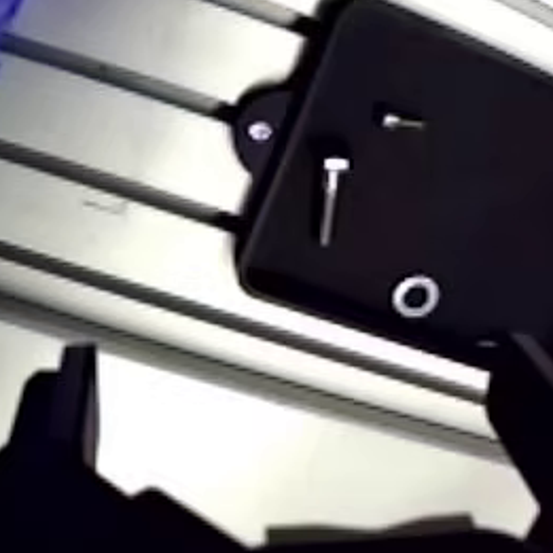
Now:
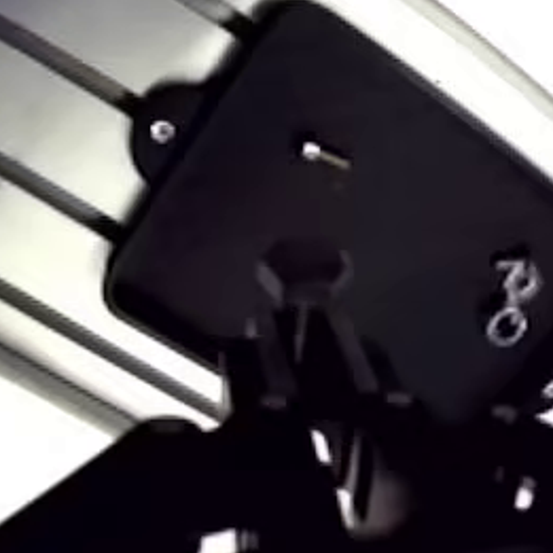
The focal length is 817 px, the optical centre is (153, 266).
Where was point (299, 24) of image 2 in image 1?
[358, 13]
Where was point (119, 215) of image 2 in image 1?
[236, 208]
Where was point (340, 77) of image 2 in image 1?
[400, 50]
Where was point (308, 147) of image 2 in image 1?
[388, 118]
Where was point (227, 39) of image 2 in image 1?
[298, 39]
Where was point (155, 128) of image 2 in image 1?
[253, 129]
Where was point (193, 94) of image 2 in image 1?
[282, 93]
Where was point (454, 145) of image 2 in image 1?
[510, 87]
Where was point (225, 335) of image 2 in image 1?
[357, 292]
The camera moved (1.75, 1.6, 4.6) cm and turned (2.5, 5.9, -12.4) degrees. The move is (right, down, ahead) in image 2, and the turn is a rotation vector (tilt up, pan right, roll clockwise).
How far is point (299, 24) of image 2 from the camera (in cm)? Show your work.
Same point in image 1: (358, 13)
Lens distortion: too large to triangulate
Depth ≈ 30.0 cm
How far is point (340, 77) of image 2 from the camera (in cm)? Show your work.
Same point in image 1: (400, 50)
Lens distortion: too large to triangulate
Depth ≈ 30.9 cm
